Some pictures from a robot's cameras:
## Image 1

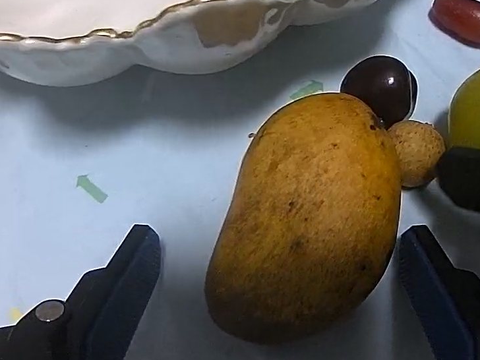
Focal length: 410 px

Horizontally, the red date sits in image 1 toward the right.
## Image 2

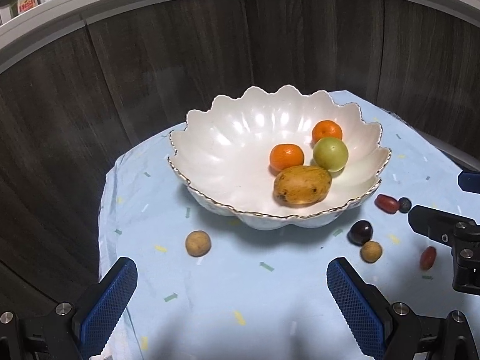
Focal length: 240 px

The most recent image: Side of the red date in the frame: right.
